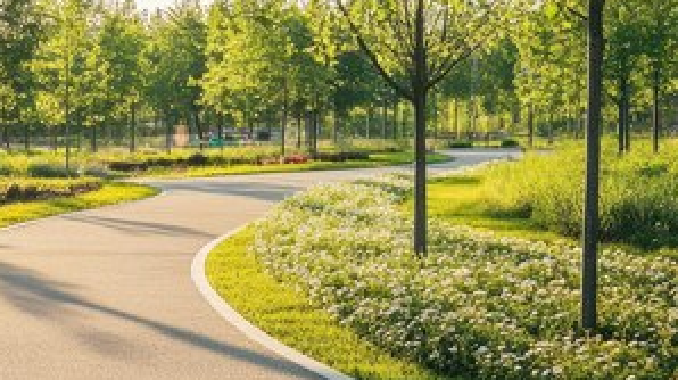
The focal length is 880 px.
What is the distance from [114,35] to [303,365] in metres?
47.1

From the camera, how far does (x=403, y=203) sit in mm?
21217

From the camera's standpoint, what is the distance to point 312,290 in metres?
10.1

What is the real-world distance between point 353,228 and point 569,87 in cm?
2604

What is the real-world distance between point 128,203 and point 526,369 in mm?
16756

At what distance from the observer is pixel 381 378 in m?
7.12

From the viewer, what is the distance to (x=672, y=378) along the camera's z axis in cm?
655

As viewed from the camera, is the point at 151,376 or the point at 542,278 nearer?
the point at 151,376

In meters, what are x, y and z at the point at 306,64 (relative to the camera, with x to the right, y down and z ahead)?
(-1.82, -6.60, 47.23)

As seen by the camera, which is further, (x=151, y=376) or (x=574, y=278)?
(x=574, y=278)

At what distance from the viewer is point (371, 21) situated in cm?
1268

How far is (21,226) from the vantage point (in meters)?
17.2

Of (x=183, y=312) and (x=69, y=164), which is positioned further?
(x=69, y=164)

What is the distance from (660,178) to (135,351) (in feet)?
42.6

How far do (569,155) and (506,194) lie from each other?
2.58 m

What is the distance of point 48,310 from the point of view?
9.59 m

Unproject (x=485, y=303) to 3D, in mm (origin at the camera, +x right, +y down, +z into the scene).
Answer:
(1357, 1082, 8664)

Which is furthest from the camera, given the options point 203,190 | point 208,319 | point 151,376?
point 203,190

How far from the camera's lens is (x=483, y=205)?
67.4 ft

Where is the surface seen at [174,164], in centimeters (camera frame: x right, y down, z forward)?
(-725, -111, 3829)

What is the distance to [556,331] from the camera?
7970 mm

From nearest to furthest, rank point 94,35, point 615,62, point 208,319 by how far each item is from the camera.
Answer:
point 208,319, point 615,62, point 94,35

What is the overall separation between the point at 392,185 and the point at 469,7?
1333cm
